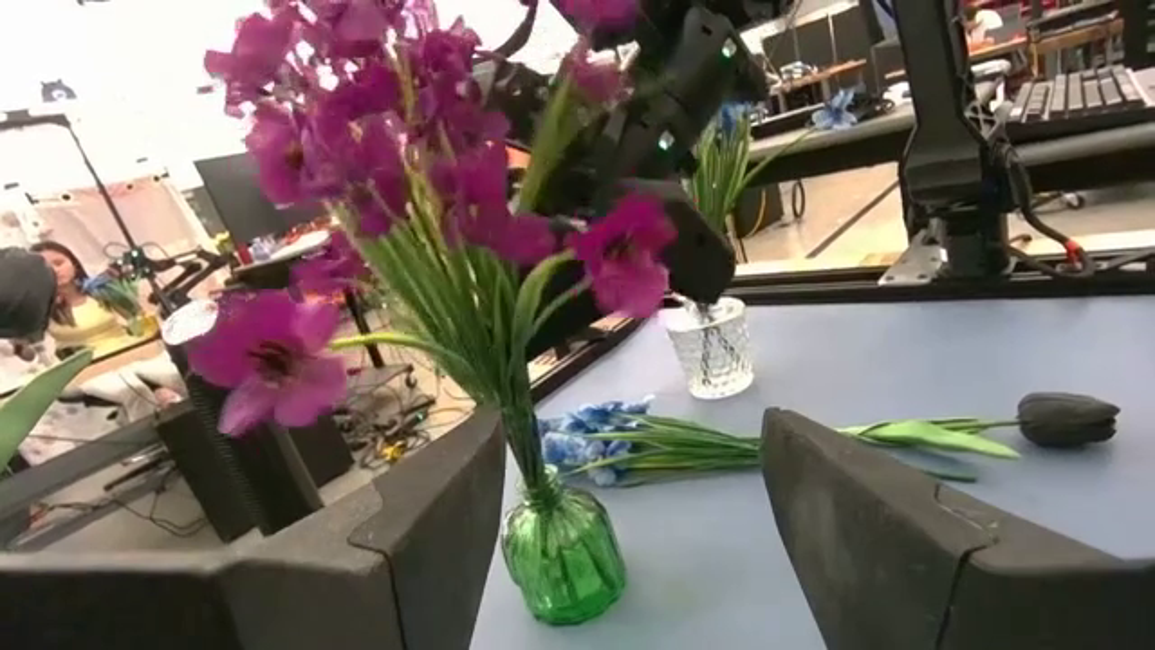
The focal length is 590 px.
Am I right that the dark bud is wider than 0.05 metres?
no

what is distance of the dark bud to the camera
around 0.336 metres

